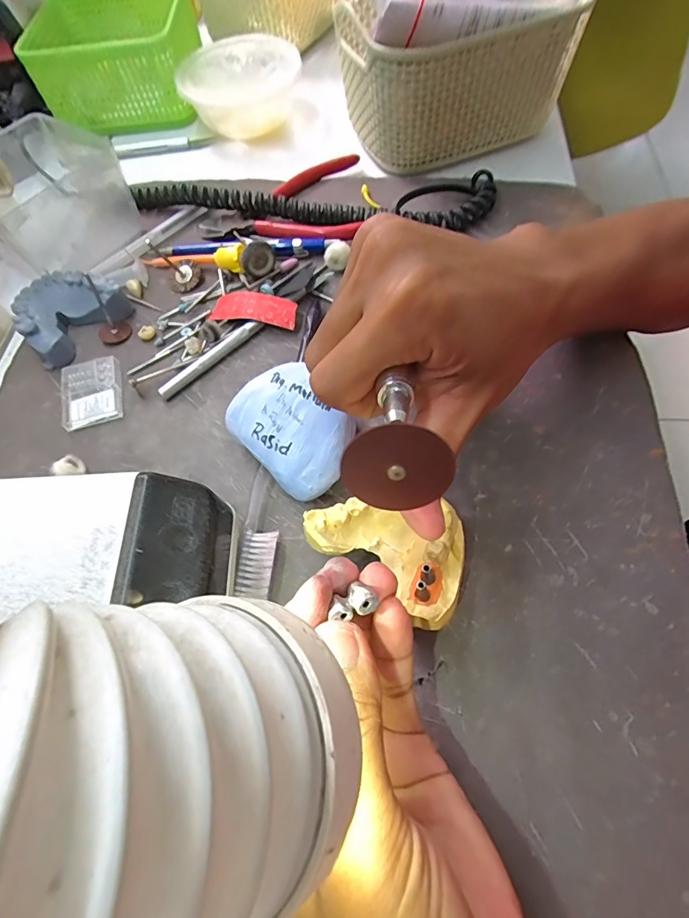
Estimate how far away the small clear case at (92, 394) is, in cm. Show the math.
Opposite edges: (94, 359), (94, 426)
Physical size ~ 4.1 cm
Size in the image = 426 - 359 = 67 px
Focal length ~ 450 px
Distance = focal length * physical size / size in the image = 450 * 4.1 / 67 = 27.5 cm
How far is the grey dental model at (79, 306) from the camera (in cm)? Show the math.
Opposite edges: (29, 345), (112, 281)
Physical size ~ 6.9 cm
Size in the image = sqrt((112 - 29)**2 + (345 - 281)**2) = 105 px
Distance = focal length * physical size / size in the image = 450 * 6.9 / 105 = 29.6 cm
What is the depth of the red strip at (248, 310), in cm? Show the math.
Opposite edges: (216, 304), (296, 315)
Physical size ~ 5.3 cm
Size in the image = sqrt((296 - 216)**2 + (315 - 304)**2) = 81 px
Distance = focal length * physical size / size in the image = 450 * 5.3 / 81 = 29.4 cm
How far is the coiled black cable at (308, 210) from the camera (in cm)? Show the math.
Opposite edges: (139, 208), (495, 197)
Physical size ~ 26.9 cm
Size in the image = sqrt((495 - 139)**2 + (208 - 197)**2) = 356 px
Distance = focal length * physical size / size in the image = 450 * 26.9 / 356 = 34.0 cm
